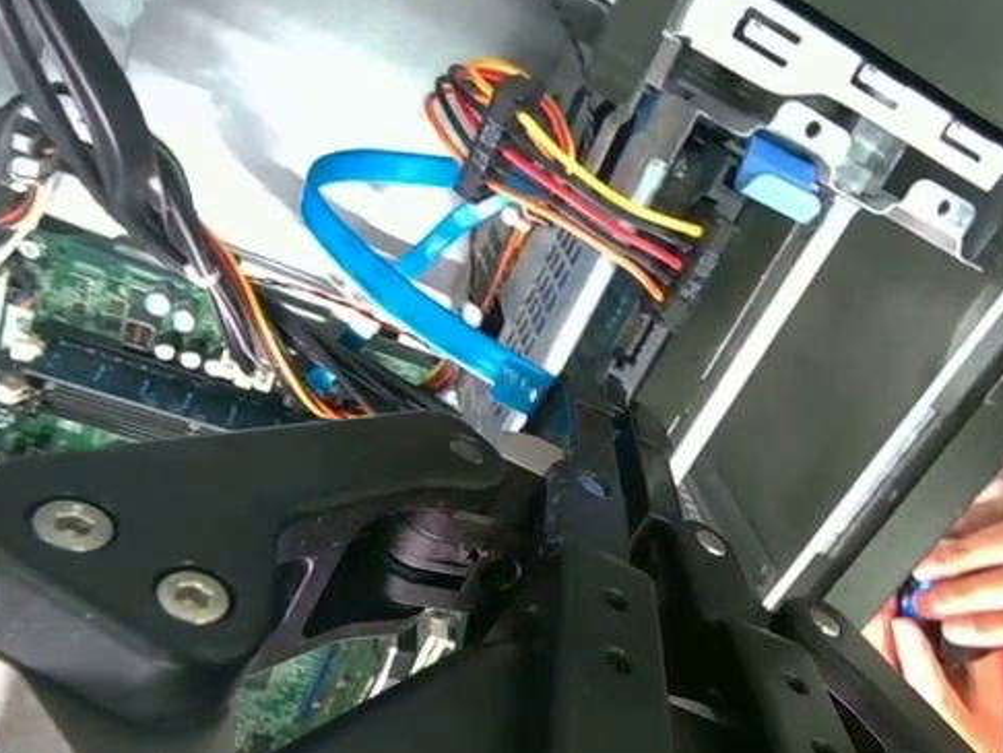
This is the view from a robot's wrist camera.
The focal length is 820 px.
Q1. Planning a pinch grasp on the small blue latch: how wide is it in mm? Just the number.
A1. 17

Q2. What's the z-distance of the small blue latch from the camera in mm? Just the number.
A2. 158

